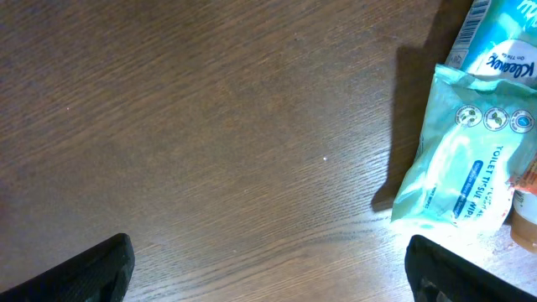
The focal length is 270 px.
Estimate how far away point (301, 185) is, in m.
0.224
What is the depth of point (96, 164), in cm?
21.7
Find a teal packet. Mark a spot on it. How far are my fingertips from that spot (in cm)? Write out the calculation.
Where the fingertips would meet: at (265, 250), depth ≈ 9.5 cm
Teal packet: at (478, 137), depth ≈ 16.9 cm
Ahead = object depth - fingertip depth = 16.9 - 9.5 = 7.4 cm
Right of the fingertips ≈ 13.3 cm
Down from the fingertips ≈ -4.2 cm
Straight-line distance = √(ahead² + right² + down²) = √(7.4² + 13.3² + (-4.2)²) = 15.8 cm
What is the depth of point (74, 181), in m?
0.222
